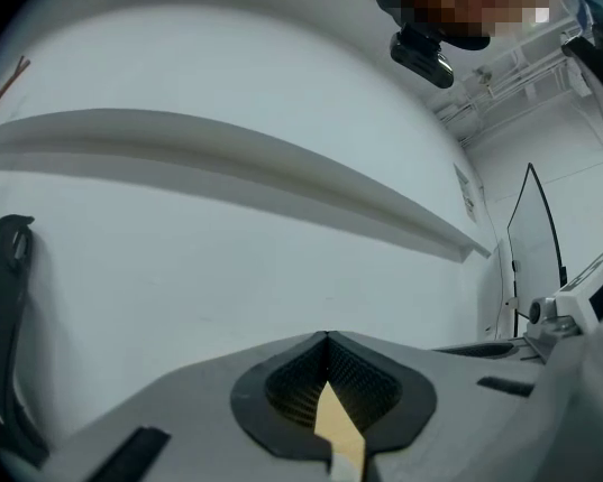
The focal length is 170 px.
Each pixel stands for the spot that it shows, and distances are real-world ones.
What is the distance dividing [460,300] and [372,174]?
134.5cm

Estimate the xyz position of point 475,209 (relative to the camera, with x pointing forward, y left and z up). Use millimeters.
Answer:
(1227, -1792, 369)

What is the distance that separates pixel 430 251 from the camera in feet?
2.979

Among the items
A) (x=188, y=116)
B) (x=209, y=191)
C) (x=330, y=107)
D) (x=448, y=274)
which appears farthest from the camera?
(x=448, y=274)

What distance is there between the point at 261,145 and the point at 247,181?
0.136 meters

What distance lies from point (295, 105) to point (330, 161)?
0.248 metres

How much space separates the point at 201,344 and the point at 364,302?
58.6 centimetres

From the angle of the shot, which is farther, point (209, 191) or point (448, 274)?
point (448, 274)

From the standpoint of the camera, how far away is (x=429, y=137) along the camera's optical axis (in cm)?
102.3

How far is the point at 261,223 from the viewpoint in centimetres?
55.2

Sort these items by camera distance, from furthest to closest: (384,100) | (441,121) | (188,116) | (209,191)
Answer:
(441,121)
(384,100)
(209,191)
(188,116)

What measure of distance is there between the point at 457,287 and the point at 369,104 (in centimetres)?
145.1

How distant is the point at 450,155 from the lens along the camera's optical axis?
1191 mm

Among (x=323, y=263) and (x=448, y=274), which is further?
(x=448, y=274)

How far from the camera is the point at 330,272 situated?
603 mm

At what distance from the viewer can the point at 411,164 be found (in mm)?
733

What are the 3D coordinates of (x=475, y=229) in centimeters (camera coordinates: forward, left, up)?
(102.6, -149.1, 12.6)

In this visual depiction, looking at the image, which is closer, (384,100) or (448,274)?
(384,100)

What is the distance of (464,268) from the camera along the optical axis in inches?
42.31

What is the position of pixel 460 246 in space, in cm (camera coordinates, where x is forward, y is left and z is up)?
(109.5, -136.8, -2.7)

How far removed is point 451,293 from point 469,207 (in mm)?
920

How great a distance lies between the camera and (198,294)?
43.5 cm

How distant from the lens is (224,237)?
50.0 cm
